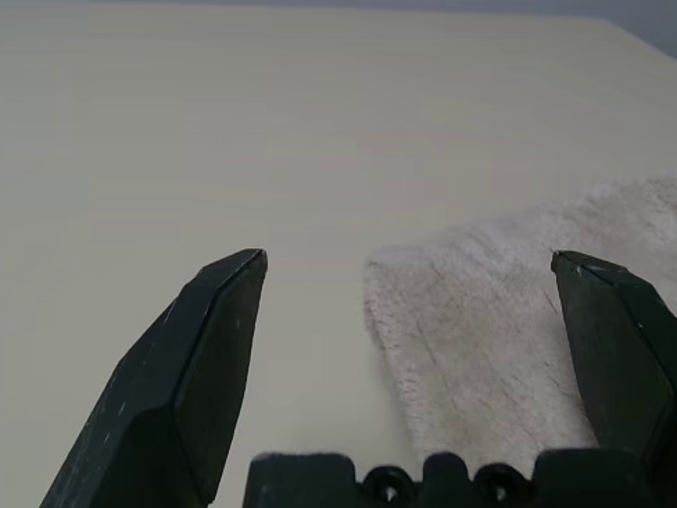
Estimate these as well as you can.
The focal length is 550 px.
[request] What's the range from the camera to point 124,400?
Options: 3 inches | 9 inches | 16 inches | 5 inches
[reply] 3 inches
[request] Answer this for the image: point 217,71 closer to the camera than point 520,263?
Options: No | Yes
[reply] No
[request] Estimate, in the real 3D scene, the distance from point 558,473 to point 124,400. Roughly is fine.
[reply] 2 inches.
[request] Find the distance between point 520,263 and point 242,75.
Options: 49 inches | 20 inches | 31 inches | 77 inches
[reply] 20 inches
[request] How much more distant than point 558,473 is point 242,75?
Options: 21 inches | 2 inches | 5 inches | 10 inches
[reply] 21 inches
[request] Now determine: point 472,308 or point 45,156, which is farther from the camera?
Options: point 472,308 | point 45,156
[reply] point 45,156
